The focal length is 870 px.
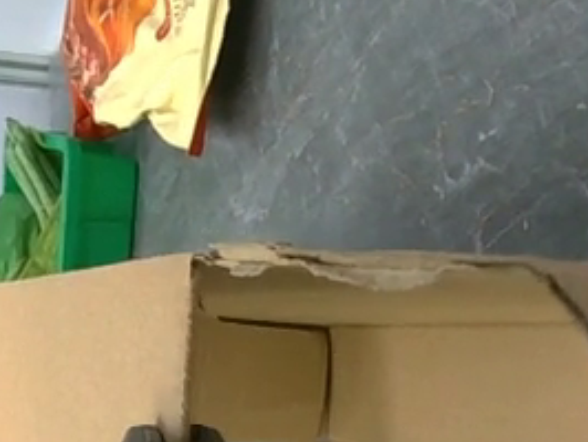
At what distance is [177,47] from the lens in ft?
1.846

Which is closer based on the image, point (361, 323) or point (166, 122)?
point (361, 323)

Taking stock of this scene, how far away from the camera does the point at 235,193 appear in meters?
0.534

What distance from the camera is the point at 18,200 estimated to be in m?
0.795

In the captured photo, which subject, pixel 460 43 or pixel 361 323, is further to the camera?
pixel 361 323

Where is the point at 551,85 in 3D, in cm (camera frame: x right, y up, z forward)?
(8.9, 4.6, 32.3)

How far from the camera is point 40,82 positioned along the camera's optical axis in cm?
100.5

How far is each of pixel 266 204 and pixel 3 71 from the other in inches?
23.49

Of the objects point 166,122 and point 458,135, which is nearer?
point 458,135

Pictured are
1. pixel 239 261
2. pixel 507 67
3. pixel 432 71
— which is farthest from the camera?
pixel 432 71

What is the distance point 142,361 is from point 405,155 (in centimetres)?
25.7

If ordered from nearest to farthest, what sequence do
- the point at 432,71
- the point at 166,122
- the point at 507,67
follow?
the point at 507,67 → the point at 432,71 → the point at 166,122

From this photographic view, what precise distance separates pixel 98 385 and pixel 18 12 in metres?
0.794

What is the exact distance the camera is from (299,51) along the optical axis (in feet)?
1.563

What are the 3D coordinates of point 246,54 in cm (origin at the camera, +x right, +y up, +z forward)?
(-3.0, 9.8, 53.1)

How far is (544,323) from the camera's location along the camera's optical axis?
1.040 feet

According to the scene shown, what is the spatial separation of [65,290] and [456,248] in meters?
0.193

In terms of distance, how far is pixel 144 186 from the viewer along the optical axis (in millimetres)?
675

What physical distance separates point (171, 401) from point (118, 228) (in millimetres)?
556

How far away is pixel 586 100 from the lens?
12.17 inches

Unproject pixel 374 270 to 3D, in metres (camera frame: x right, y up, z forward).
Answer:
(0.012, -0.008, 0.139)

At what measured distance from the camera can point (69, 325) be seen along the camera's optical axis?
203 mm

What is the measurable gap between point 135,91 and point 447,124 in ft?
0.925
